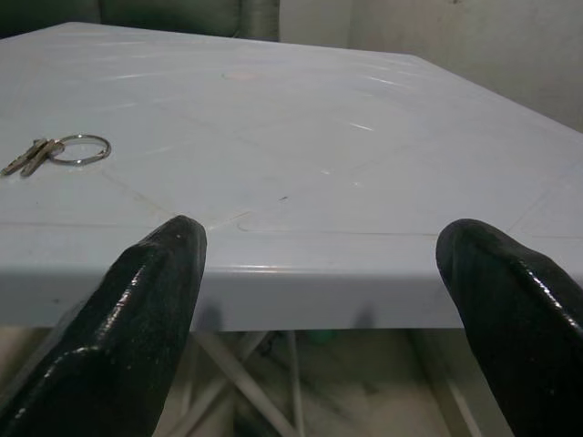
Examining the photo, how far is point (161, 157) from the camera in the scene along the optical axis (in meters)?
0.280

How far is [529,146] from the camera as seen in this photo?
1.262ft

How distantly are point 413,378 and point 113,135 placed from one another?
2.967 feet

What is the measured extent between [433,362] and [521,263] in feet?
3.102

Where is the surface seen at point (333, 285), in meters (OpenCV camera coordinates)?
(0.024, 0.040, 0.197)

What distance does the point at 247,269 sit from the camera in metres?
0.188

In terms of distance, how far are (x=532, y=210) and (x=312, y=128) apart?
0.662 ft

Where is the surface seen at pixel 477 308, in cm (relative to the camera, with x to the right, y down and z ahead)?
(4.3, 2.2, 8.3)

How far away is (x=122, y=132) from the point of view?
12.36 inches

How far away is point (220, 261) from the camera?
18.9cm

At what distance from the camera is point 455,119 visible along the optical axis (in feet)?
1.463

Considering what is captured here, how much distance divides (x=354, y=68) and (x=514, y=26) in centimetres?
37.8

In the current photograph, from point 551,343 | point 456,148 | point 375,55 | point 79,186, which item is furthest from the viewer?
point 375,55

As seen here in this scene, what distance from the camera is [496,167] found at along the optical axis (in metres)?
0.327

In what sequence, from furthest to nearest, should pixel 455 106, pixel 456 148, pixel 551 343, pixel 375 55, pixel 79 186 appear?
pixel 375 55, pixel 455 106, pixel 456 148, pixel 79 186, pixel 551 343

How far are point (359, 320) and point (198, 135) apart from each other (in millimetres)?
212

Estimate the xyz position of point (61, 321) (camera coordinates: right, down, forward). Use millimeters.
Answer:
(-37, 18, 61)

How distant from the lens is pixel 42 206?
0.698 feet

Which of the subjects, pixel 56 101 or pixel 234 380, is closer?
pixel 56 101

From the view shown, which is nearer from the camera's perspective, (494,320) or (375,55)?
(494,320)

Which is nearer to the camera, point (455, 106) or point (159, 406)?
point (159, 406)

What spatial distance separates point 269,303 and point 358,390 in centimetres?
80.7

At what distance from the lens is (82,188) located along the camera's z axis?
23.3 centimetres
